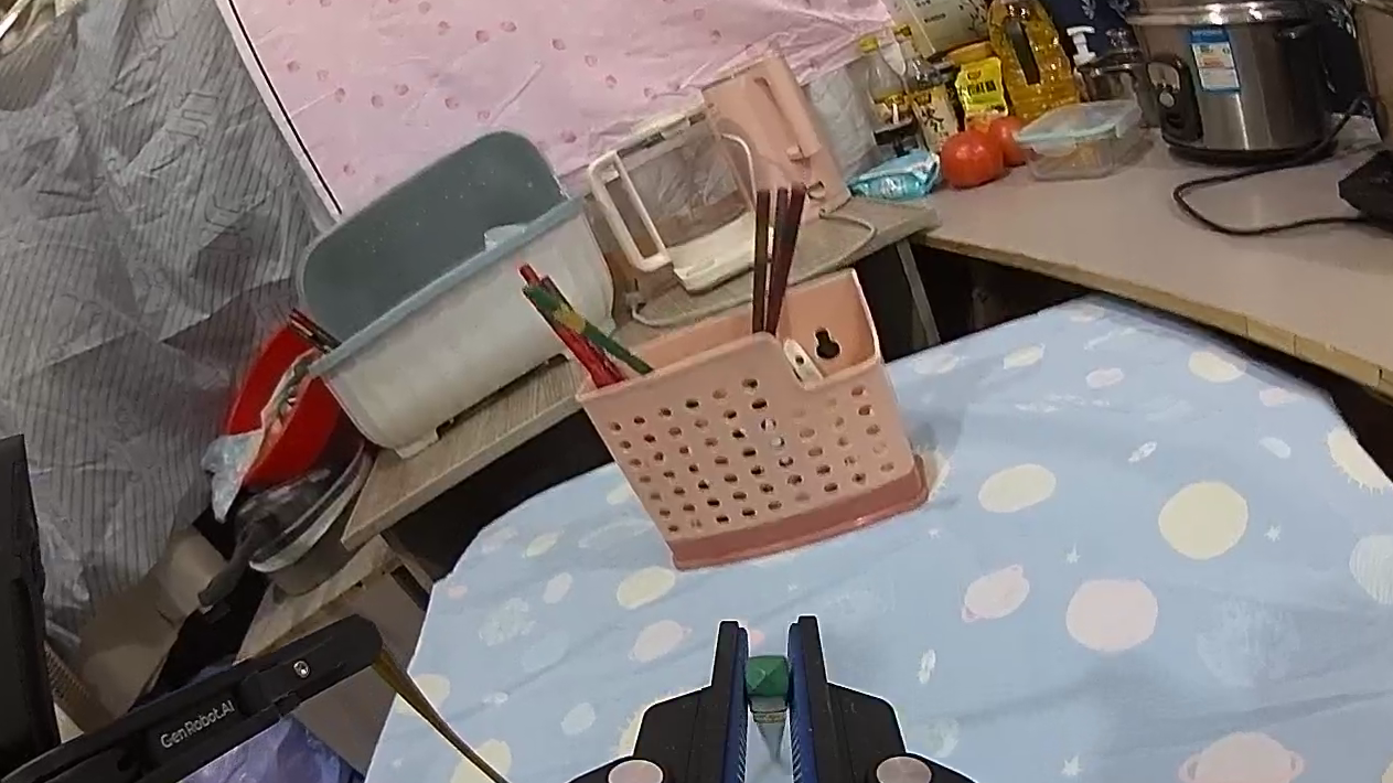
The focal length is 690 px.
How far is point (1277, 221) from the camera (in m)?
0.475
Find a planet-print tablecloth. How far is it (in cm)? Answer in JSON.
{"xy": [1153, 618], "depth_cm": 28.9}
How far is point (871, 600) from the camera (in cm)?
38.4
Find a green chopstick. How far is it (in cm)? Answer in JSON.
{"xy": [769, 686], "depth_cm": 11.8}
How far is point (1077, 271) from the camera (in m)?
0.560
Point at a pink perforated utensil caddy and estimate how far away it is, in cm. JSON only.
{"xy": [767, 441], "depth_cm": 41.8}
